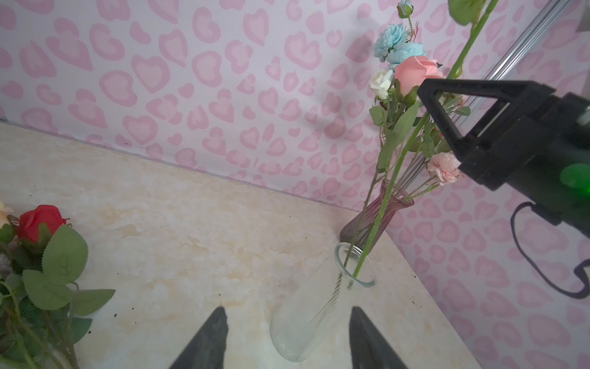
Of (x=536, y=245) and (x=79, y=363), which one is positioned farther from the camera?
(x=536, y=245)

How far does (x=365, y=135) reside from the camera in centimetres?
76.5

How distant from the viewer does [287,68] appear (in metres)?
0.574

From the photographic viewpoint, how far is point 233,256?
467 millimetres

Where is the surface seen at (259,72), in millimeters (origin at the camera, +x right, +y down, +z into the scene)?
(-89, -256, 559)

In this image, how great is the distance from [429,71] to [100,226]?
55.9 centimetres

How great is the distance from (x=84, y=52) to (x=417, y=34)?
777 millimetres

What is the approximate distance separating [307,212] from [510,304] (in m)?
0.593

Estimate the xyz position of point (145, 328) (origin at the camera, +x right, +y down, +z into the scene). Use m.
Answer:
(-0.210, 0.189, 0.306)

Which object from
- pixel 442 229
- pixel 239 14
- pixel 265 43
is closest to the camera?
pixel 239 14

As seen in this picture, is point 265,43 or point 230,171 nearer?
point 265,43

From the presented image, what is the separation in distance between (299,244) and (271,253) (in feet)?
0.328

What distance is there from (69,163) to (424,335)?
0.882 metres

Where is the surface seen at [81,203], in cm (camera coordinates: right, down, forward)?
(-38.3, 3.2, 39.1)

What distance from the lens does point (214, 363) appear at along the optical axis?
7.5cm

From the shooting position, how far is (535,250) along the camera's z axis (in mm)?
614

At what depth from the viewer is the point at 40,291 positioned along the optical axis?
0.819 feet

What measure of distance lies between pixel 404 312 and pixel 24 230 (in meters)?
0.770

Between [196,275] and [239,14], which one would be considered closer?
[196,275]

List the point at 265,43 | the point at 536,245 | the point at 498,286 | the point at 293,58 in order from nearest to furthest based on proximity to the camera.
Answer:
1. the point at 265,43
2. the point at 293,58
3. the point at 536,245
4. the point at 498,286

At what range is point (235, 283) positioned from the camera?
16.69 inches

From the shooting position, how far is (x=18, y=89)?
1.435ft

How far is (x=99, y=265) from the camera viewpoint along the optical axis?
0.333 m
